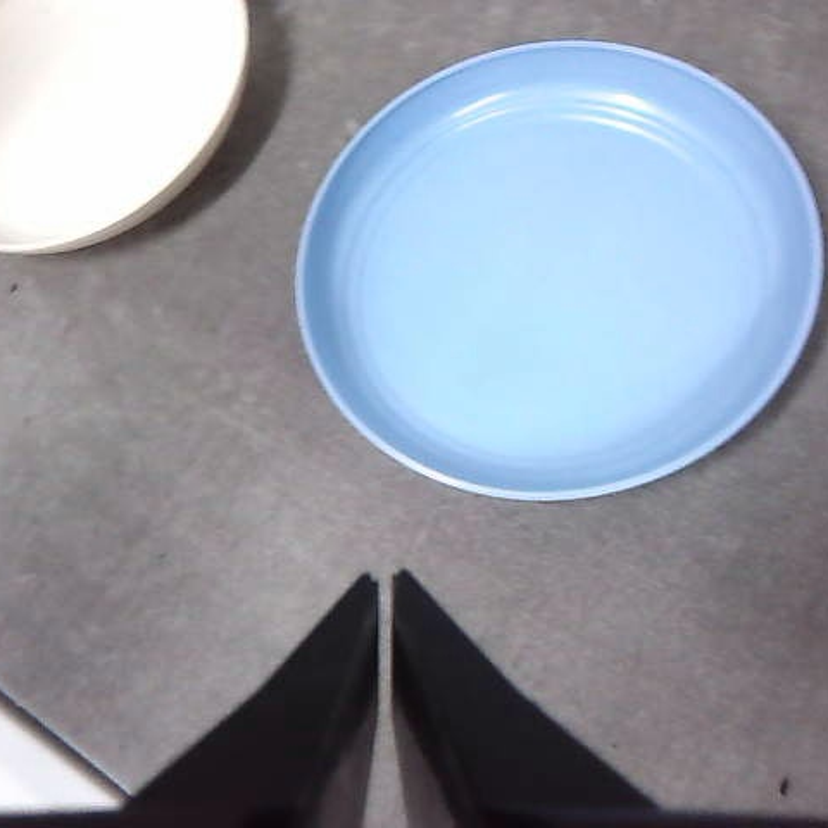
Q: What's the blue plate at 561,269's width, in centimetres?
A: roughly 20.0 cm
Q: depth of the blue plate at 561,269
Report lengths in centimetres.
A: roughly 32.4 cm
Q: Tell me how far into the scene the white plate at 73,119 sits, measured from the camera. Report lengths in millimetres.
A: roughly 414 mm
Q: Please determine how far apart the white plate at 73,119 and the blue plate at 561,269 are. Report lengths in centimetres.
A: roughly 27.2 cm
